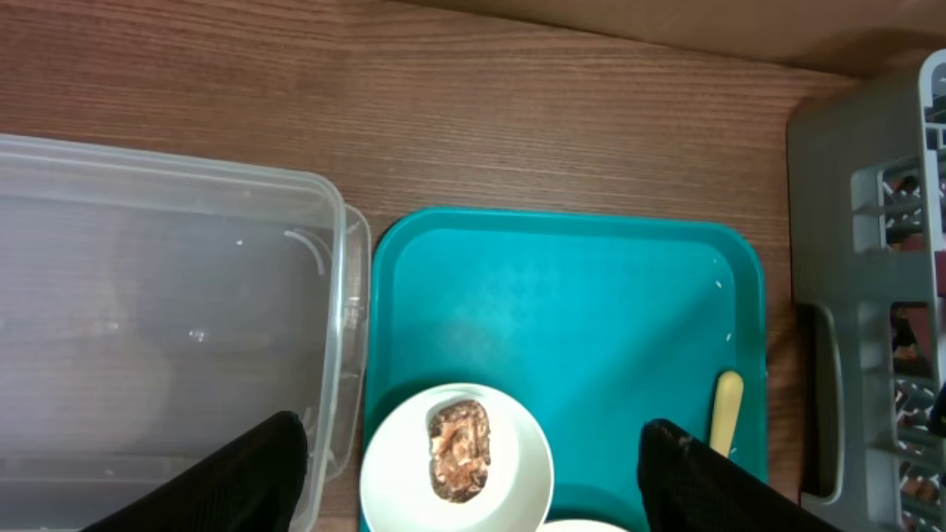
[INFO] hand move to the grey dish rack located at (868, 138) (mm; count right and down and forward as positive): (+283, -5, +277)
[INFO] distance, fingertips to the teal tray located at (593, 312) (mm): 284
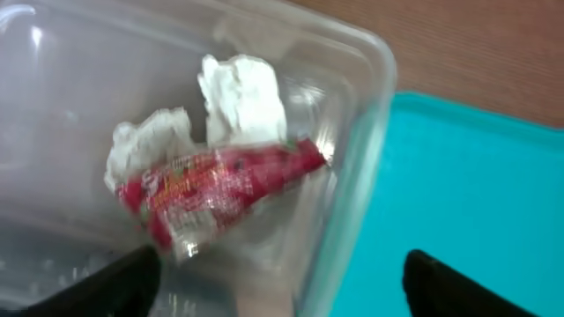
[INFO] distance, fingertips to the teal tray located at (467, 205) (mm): 236
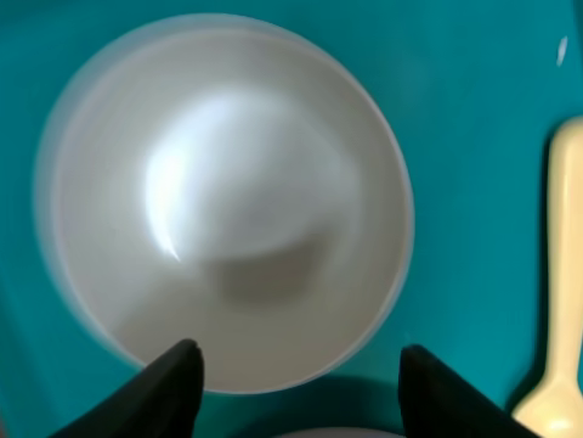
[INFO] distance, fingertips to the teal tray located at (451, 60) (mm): 135
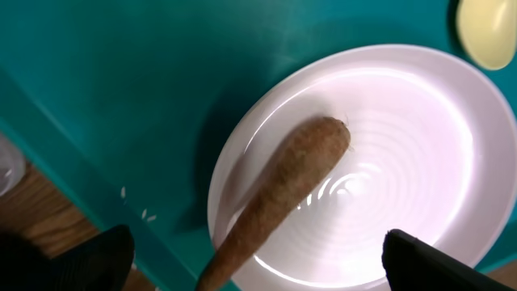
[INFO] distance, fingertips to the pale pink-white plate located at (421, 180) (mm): 131
